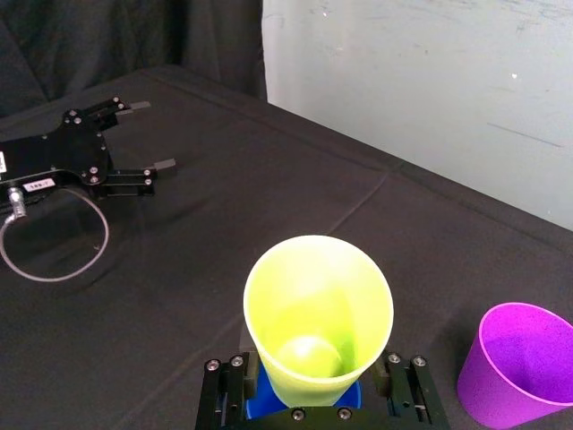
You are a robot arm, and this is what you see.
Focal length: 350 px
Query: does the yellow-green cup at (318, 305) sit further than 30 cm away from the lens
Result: no
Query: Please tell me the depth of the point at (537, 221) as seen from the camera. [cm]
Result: 38.9 cm
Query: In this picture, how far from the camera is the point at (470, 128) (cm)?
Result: 65.1 cm
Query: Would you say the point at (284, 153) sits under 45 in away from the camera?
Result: yes
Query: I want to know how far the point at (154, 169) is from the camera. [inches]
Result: 12.3 in
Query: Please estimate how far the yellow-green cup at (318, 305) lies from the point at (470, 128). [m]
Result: 0.611 m
